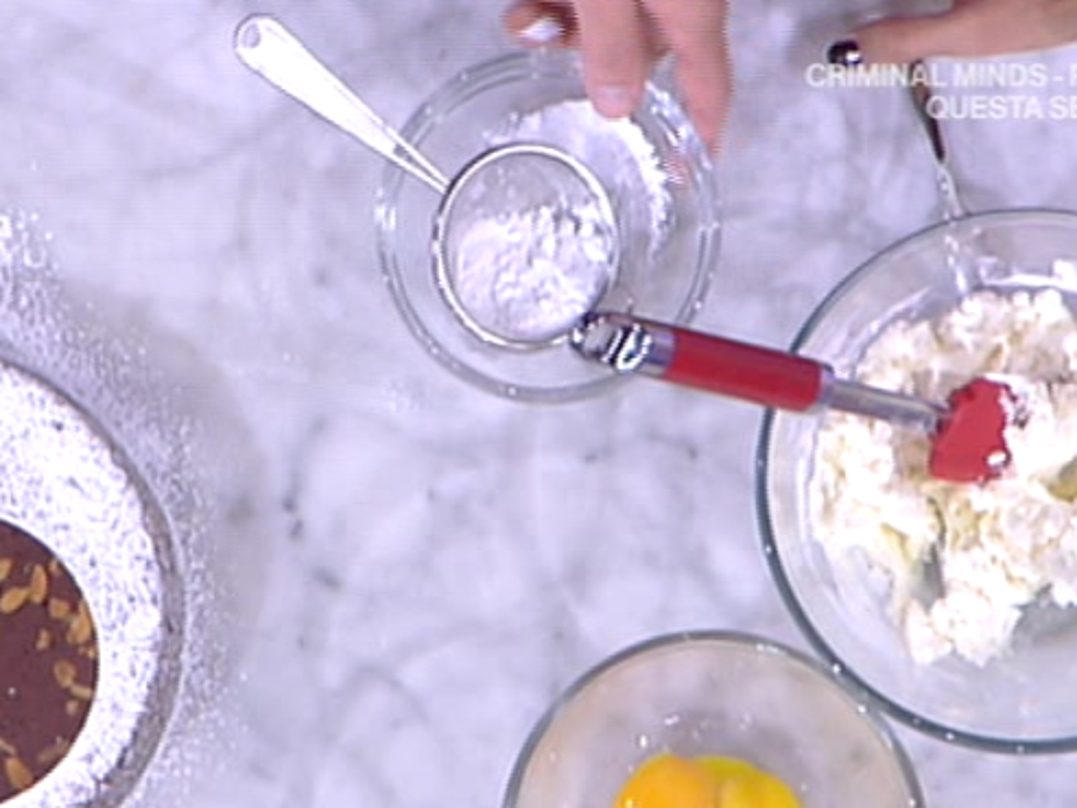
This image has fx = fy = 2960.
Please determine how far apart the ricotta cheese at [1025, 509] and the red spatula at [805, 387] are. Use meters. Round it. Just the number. 0.1
